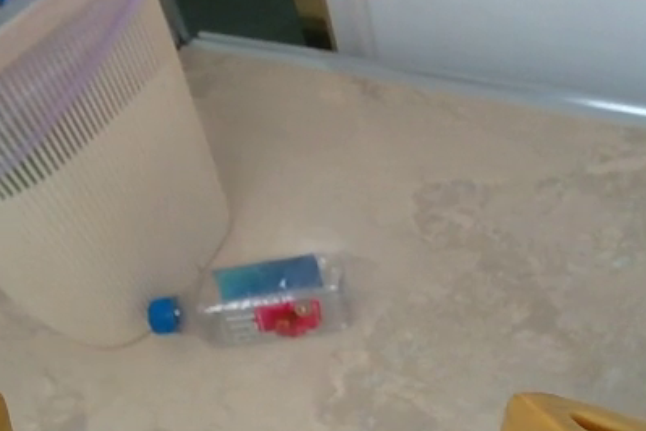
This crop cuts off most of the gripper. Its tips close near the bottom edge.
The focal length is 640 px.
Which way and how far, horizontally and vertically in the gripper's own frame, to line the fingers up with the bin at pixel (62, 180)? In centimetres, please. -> You'd move 13.2 cm to the left and 11.5 cm down.
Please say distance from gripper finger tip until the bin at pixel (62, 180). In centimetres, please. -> It measures 36.5 cm.
